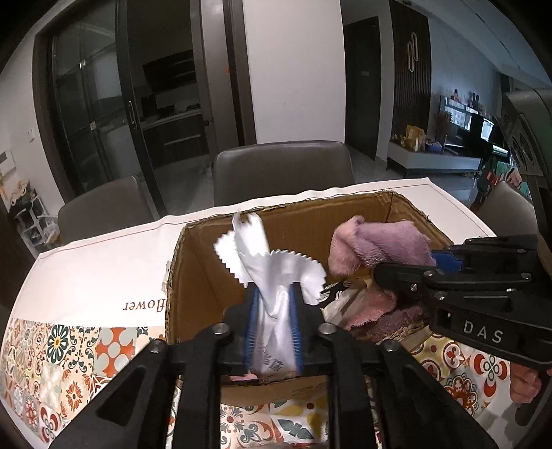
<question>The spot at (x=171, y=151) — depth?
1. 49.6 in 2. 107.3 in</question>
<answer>2</answer>
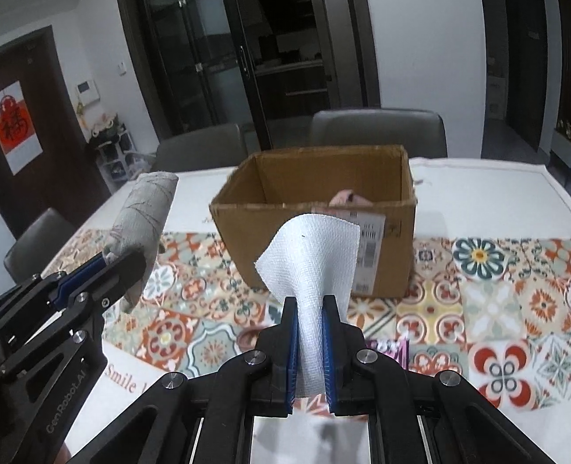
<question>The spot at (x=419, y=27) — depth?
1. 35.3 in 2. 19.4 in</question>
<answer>1</answer>
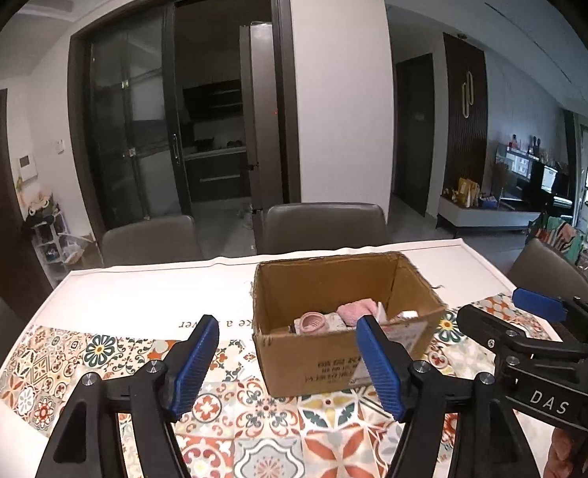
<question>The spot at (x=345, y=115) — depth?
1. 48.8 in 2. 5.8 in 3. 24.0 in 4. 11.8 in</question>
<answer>1</answer>
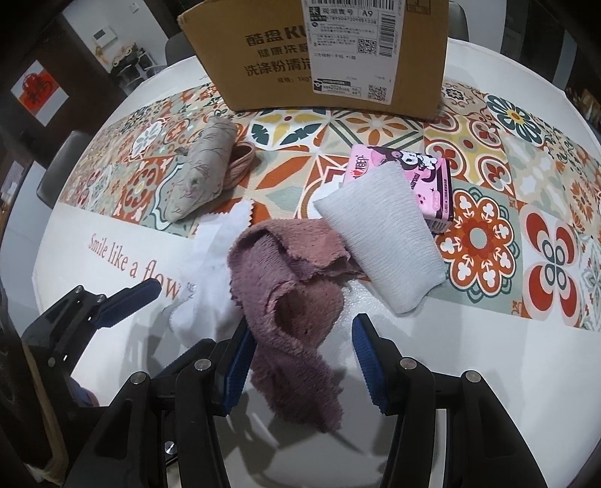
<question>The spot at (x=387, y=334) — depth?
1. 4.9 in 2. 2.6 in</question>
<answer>1</answer>
